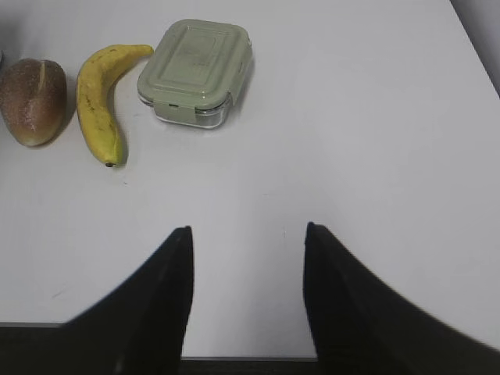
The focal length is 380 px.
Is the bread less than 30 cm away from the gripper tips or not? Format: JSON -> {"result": false}
